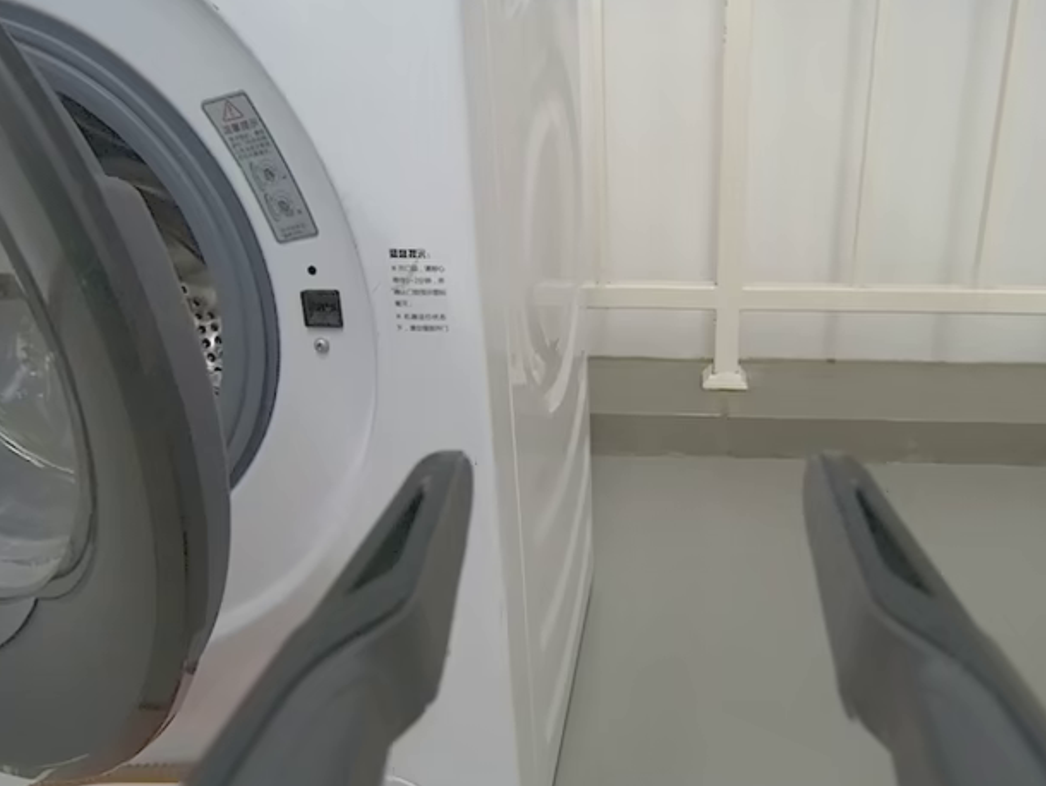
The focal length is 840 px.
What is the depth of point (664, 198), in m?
1.485
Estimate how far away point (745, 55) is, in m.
1.256
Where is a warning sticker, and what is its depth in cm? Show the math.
Position in the image: (235, 120)
Endpoints: (222, 96), (302, 237)
Span in the image = √((302 − 222)² + (237 − 96)²) = 162 px
Actual span ≈ 8.2 cm
Distance from the camera = focal length × actual span ÷ span in the image = 840 × 8.2 ÷ 162 = 42.5 cm
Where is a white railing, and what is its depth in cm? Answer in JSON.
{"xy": [729, 296], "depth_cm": 140.5}
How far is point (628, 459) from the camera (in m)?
1.371
